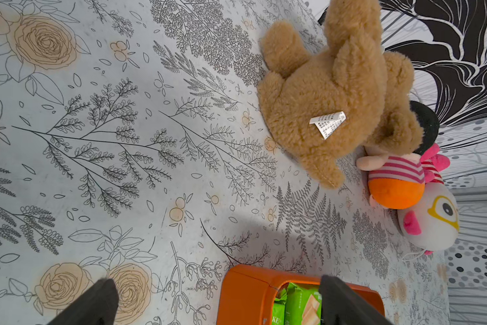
- What's the distance between the gripper's fingertips and the box @ (242,304)?
- roughly 10.8 centimetres
